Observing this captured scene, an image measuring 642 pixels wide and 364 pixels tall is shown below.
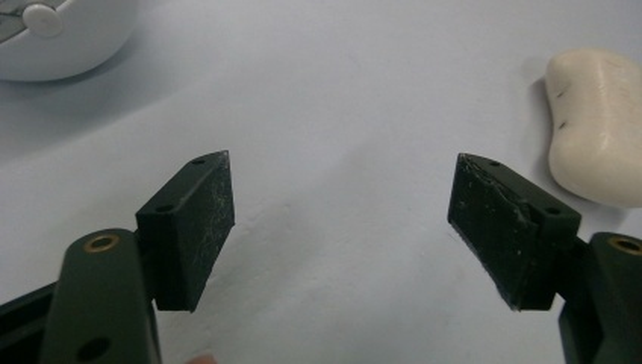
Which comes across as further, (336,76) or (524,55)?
(524,55)

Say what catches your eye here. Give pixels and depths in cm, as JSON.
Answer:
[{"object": "soap", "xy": [598, 125], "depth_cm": 15.6}]

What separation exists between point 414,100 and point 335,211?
0.263 feet

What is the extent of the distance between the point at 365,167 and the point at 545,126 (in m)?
0.12

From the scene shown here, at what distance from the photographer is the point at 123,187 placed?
0.13 meters

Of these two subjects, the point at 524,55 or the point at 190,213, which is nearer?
the point at 190,213

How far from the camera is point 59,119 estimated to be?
0.14 meters

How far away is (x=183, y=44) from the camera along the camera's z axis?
0.554 feet

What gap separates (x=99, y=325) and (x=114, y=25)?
0.410 feet

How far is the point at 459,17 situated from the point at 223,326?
22.6cm

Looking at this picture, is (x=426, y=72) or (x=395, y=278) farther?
(x=426, y=72)

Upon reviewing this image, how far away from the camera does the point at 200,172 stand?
90mm

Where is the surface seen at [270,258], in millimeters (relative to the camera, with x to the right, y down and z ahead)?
(-20, 31, 132)

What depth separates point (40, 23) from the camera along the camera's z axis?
109 millimetres

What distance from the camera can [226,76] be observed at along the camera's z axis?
16.5 centimetres

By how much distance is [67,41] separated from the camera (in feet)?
0.40

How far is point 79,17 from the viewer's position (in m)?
0.12

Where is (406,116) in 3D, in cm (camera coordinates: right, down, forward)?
(4.5, -3.5, 17.4)
